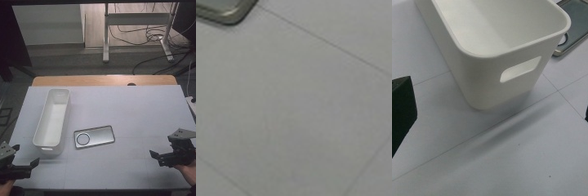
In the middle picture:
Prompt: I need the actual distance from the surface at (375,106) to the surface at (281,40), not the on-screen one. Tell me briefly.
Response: 7.0 centimetres or so.

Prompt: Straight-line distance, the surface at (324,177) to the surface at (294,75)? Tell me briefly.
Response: roughly 6.2 centimetres

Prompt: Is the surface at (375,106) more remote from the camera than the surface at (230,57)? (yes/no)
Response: No.

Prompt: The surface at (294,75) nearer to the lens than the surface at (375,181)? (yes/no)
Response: No.

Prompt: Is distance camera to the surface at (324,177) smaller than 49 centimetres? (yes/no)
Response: Yes.

